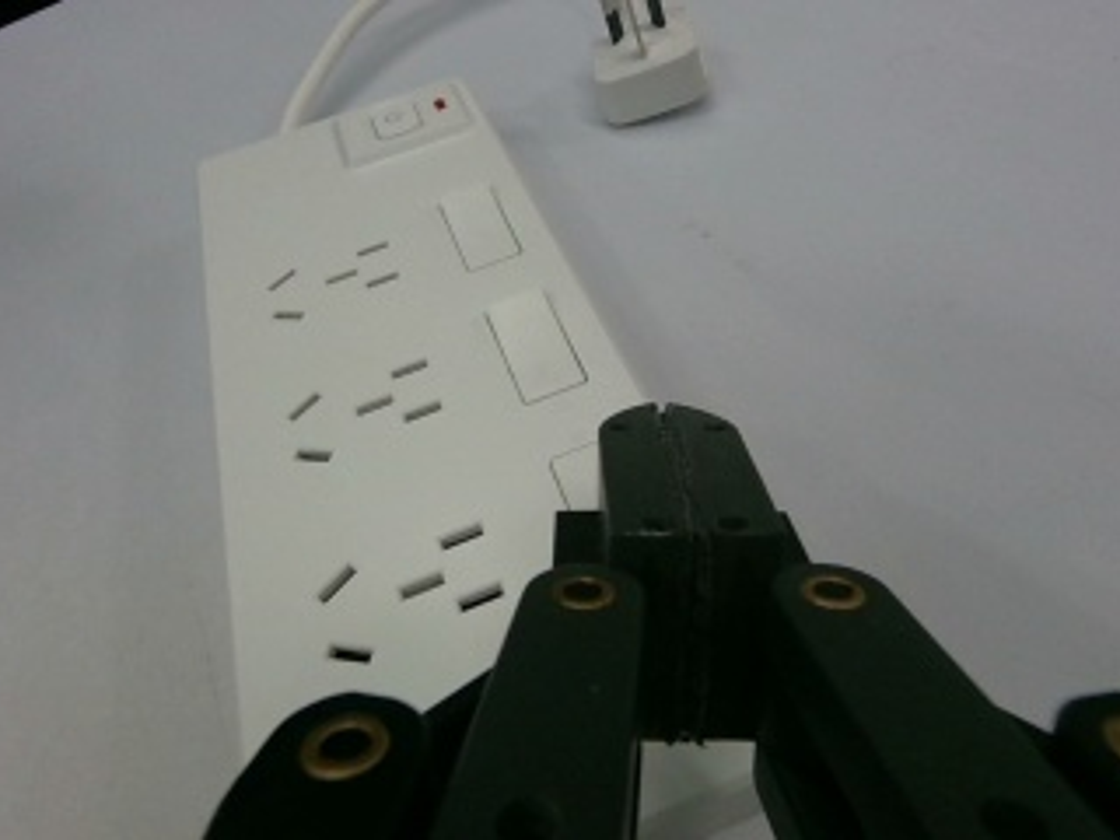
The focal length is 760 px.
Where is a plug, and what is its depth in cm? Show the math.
Location: (649, 61)
Edges: (596, 63), (701, 63)
Span in the image = 701 − 596 = 105 px
Real span ≈ 3.3 cm
Distance from the camera = focal length × real span / span in the image = 760 × 3.3 / 105 = 23.9 cm
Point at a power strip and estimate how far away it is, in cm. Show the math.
Location: (421, 379)
Edges: (220, 428), (638, 394)
Span in the image = √((638 − 220)² + (428 − 394)²) = 419 px
Real span ≈ 8.8 cm
Distance from the camera = focal length × real span / span in the image = 760 × 8.8 / 419 = 16.0 cm
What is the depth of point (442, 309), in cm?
17.1
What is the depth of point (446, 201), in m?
0.19
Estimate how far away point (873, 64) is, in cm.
24.9
